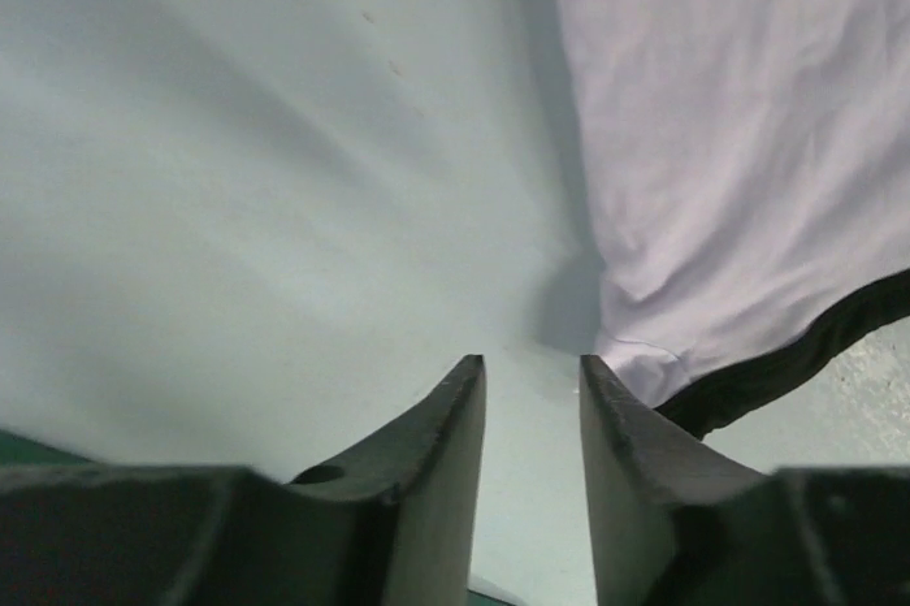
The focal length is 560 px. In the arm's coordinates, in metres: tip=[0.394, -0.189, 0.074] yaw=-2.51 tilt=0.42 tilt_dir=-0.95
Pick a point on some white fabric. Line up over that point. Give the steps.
White fabric: pixel (833, 125)
Where the gripper would land: (532, 276)
Gap right in the picture ~ 0.097 m
Gap up in the picture ~ 0.052 m
Picture right, in the arm's axes = (cos(yaw), sin(yaw)) = (cos(-2.51), sin(-2.51)) = (-0.807, -0.590)
Picture up, in the arm's axes = (-sin(yaw), cos(yaw)) = (0.590, -0.807)
Move = gap right * picture right + gap up * picture up = 0.097 * (-0.807, -0.590) + 0.052 * (0.590, -0.807) = (-0.048, -0.099) m
Goal = tip + move = (0.394, -0.189) + (-0.048, -0.099) = (0.346, -0.288) m
Distance to move = sqrt((-0.048)**2 + (-0.099)**2) = 0.110 m
Already lined up (within 0.02 m)? 0.110 >= 0.02, so no
